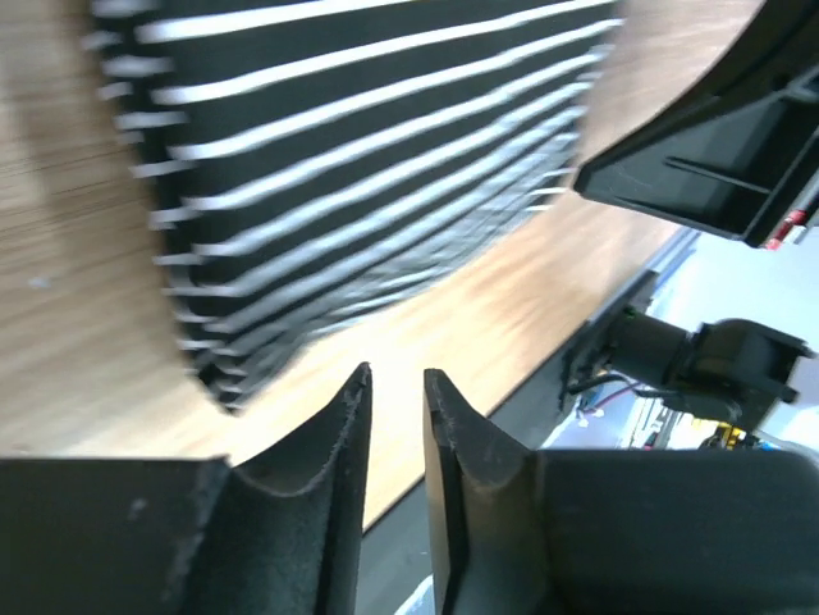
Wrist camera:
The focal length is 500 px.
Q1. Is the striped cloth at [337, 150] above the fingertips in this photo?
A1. Yes

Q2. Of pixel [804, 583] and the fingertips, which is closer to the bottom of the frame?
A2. Pixel [804, 583]

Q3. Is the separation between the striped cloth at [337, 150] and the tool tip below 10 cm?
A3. Yes

